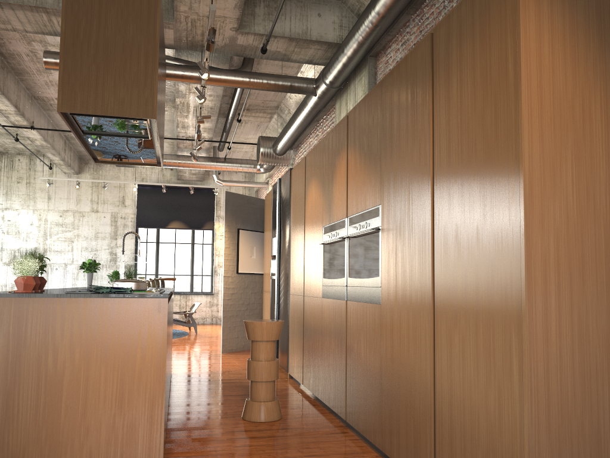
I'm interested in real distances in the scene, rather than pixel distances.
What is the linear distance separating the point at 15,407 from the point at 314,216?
3.79m

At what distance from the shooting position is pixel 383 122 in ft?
13.8

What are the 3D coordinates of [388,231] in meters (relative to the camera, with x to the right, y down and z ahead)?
(0.64, -0.11, 4.06)

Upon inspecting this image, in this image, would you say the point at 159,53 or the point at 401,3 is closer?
the point at 159,53

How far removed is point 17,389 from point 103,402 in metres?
0.54

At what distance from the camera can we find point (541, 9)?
2.56m

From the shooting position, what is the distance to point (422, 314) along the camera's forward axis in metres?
3.45

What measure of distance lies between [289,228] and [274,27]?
275cm

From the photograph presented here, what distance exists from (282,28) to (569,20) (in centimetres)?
513

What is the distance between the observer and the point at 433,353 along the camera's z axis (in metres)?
3.31

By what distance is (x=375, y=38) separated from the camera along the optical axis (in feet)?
20.1

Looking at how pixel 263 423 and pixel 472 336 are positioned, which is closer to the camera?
pixel 472 336

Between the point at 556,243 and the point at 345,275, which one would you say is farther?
the point at 345,275

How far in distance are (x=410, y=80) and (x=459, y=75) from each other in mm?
701

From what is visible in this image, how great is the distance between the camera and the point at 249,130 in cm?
1360

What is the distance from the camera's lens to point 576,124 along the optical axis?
256 cm

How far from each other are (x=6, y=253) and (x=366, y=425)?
49.3 ft

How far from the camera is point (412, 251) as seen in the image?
11.9ft

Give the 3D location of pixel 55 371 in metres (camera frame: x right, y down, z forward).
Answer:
(-1.64, 0.82, 3.47)

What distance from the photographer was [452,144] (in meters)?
3.13

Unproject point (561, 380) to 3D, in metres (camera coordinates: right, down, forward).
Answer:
(1.19, 0.62, 2.45)

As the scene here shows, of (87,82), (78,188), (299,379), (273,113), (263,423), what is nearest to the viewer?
(87,82)

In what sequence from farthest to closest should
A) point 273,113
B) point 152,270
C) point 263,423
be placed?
point 152,270, point 273,113, point 263,423
